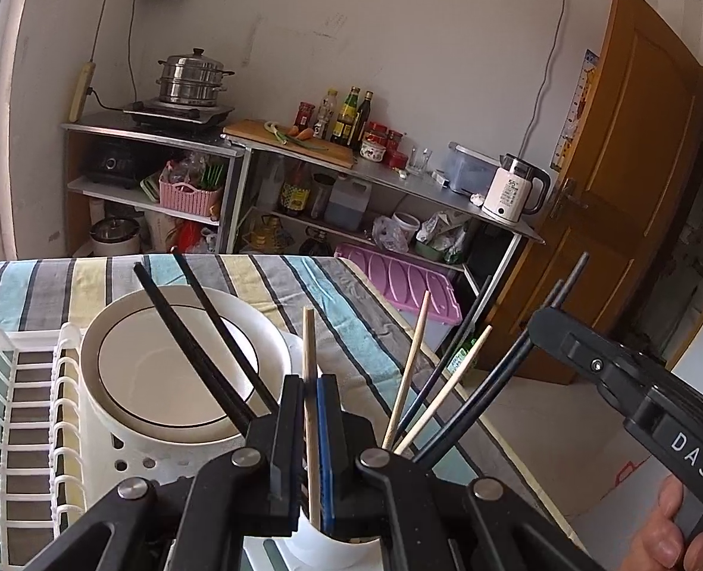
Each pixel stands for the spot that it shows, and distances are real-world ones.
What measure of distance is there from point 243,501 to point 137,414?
0.163 metres

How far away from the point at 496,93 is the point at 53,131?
181.0cm

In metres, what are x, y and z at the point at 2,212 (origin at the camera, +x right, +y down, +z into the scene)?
(-1.190, -0.265, 0.807)

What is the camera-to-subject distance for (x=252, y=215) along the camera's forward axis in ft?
4.853

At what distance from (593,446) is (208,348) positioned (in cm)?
198.7

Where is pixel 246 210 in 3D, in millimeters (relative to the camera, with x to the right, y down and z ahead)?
(-403, -292, 1353)

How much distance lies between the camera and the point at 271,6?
1.194 metres

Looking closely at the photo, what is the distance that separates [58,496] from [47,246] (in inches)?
55.58

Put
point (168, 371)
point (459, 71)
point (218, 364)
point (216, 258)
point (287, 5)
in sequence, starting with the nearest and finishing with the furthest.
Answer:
point (168, 371), point (218, 364), point (216, 258), point (287, 5), point (459, 71)

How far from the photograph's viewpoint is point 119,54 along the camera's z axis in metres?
1.058

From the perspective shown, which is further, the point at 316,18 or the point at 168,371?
the point at 316,18

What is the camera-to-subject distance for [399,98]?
141.8 cm

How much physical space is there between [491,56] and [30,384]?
179.5cm

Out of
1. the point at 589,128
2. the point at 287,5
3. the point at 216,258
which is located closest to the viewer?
the point at 216,258

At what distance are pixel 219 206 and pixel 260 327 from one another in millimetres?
1040

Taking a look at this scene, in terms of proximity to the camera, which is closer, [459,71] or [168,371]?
[168,371]

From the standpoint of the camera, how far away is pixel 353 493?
0.235ft

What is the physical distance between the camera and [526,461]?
4.212 feet

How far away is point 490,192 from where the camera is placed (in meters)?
1.243

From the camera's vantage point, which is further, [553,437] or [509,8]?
[553,437]

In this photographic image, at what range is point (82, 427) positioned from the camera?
210 millimetres

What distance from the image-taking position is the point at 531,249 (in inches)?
54.10

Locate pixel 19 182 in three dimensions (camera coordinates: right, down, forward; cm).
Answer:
(-110.5, -36.1, 81.4)
